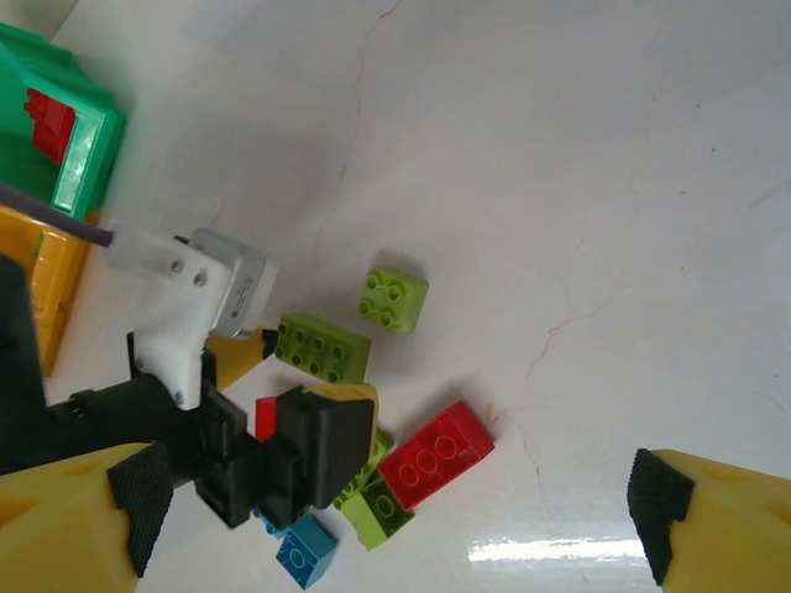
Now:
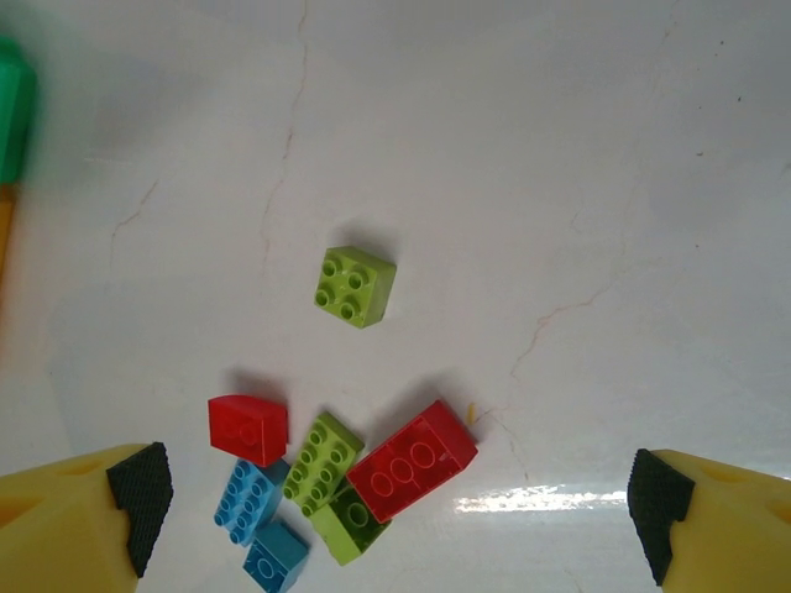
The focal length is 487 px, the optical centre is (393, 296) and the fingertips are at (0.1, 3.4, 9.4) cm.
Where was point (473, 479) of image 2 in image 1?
[490, 473]
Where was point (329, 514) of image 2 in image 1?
[360, 501]
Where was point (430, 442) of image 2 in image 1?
[453, 436]
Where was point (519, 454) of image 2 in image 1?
[531, 450]
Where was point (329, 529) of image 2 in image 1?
[359, 515]
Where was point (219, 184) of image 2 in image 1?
[279, 212]
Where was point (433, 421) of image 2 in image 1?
[456, 417]
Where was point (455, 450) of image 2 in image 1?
[475, 443]
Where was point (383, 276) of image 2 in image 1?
[417, 290]
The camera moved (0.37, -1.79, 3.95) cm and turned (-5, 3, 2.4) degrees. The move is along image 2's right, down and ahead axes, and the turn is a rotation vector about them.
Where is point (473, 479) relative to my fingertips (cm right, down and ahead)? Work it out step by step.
In image 1: (490, 473)
Lens distortion: small
Without the rotation = (490, 473) rotated by (5, -3, -2.4) degrees = (468, 421)
Parallax in y = 421 − 479 = -58 px
Pixels from centre = 421 − 296 = 125 px
Depth = (focal length × move down − pixels from centre × move ahead) ÷ parallax = (487 × (-1.79) − 125 × 3.95) ÷ (-58) = (-871.73 − 493.75) ÷ (-58) = -1365.48 ÷ (-58) = 23.5 cm
Right of the camera = (x − centre x) × depth ÷ focal length = (473 − 393) × 23.5 ÷ 487 = 3.9 cm
Down from the camera = (y − centre y) × depth ÷ focal length = (479 − 296) × 23.5 ÷ 487 = 8.8 cm
Offset = (right, down, depth) − fingertips = (3.9, 8.8, 23.5) − (0.1, 3.4, 9.4) = (3.8, 5.4, 14.1) cm
Between the fingers? no
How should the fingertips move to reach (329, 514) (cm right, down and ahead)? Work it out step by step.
In image 1: (360, 501)
Lens distortion: small
Without the rotation = (360, 501) rotated by (5, -3, -2.4) degrees = (343, 455)
Parallax in y = 455 − 514 = -59 px
Pixels from centre = 455 − 296 = 159 px
Depth = (focal length × move down − pixels from centre × move ahead) ÷ parallax = (487 × (-1.79) − 159 × 3.95) ÷ (-59) = (-871.73 − 628.05) ÷ (-59) = -1499.78 ÷ (-59) = 25.4 cm
Right of the camera = (x − centre x) × depth ÷ focal length = (329 − 393) × 25.4 ÷ 487 = -3.3 cm
Down from the camera = (y − centre y) × depth ÷ focal length = (514 − 296) × 25.4 ÷ 487 = 11.4 cm
Offset = (right, down, depth) − fingertips = (-3.3, 11.4, 25.4) − (0.1, 3.4, 9.4) = (-3.4, 8.0, 16.0) cm
Between the fingers? no
